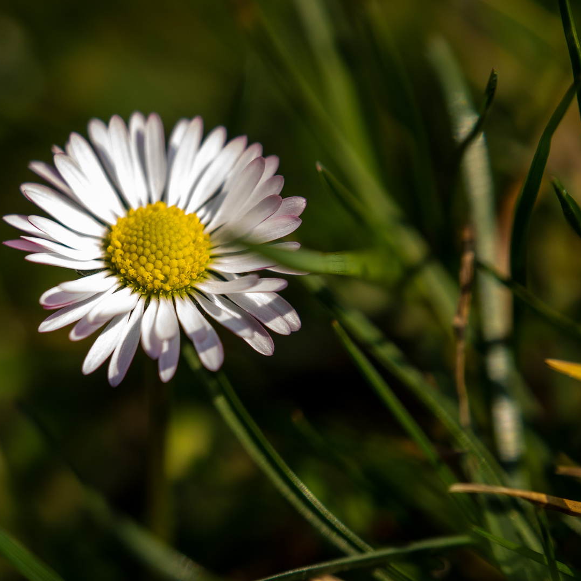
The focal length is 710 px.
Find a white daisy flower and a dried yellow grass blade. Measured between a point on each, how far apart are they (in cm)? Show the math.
White daisy flower: pixel (161, 241), depth ≈ 5.2 cm
Dried yellow grass blade: pixel (539, 498), depth ≈ 5.0 cm
Gap across the image ≈ 3.3 cm
Depth gap = 5.2 - 5.0 = 0.2 cm
Distance = sqrt(gap across the image^2 + depth gap^2) = sqrt(3.3^2 + 0.2^2) = 3.3 cm
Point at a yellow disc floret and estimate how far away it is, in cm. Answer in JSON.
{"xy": [158, 249], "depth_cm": 5.2}
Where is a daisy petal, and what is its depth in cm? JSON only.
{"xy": [185, 162], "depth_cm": 5.9}
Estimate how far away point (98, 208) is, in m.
0.056
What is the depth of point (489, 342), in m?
0.063
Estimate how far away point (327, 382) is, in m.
0.083
